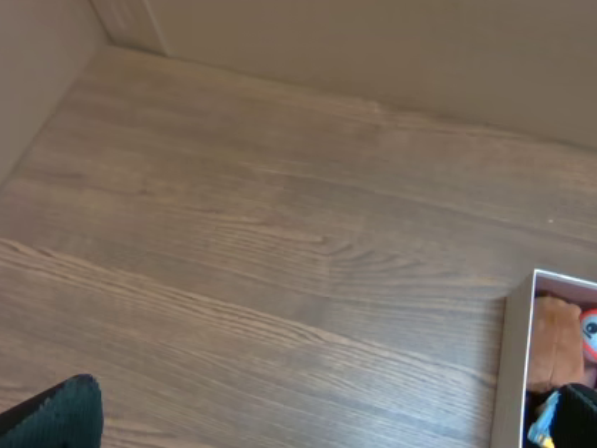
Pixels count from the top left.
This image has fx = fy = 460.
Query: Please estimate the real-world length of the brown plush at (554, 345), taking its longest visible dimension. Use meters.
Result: 0.094
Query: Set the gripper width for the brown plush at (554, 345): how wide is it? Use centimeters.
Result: 5.4
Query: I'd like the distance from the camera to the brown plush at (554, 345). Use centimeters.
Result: 47.9
